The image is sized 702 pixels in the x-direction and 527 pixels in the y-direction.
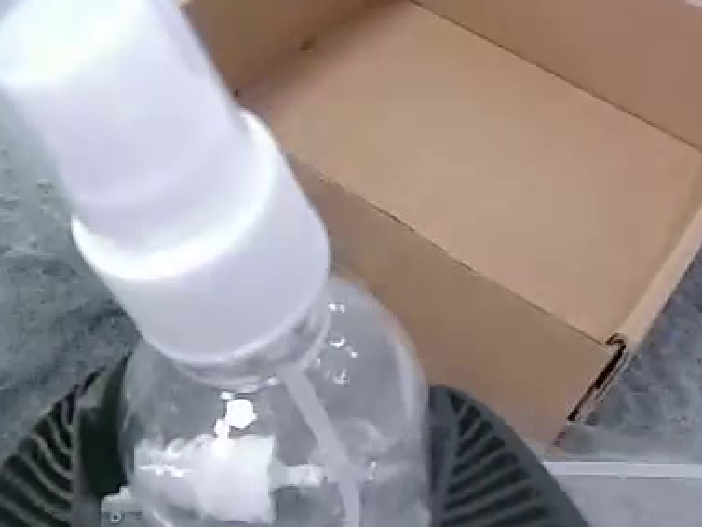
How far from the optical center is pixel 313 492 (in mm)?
112

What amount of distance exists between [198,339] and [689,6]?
11.21 inches

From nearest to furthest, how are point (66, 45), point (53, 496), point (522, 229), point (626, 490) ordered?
point (66, 45) < point (53, 496) < point (626, 490) < point (522, 229)

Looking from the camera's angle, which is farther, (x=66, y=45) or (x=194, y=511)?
(x=194, y=511)

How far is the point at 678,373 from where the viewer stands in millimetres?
286

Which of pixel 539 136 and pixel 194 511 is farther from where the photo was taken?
pixel 539 136

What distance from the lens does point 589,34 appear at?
1.158ft

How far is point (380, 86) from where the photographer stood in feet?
1.198

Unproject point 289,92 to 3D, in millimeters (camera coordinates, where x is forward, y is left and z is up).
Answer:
(354, 26, 73)

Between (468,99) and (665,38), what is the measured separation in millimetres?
80

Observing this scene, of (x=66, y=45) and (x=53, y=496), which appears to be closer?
(x=66, y=45)

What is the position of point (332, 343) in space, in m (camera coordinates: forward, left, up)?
(0.110, 0.002, -0.010)

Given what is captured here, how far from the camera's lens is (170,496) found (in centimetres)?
11.3

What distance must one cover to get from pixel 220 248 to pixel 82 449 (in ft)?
0.135

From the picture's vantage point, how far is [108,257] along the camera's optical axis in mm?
85

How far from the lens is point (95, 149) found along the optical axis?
7.4 cm

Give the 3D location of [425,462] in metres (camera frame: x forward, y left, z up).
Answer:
(0.120, -0.010, -0.028)

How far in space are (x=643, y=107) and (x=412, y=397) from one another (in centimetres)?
28.2

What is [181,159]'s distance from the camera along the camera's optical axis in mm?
80

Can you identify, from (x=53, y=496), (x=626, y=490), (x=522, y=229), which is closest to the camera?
(x=53, y=496)

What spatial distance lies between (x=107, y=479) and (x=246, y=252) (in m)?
0.047

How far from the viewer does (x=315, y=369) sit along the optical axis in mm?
108

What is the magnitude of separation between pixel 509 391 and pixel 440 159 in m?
0.128
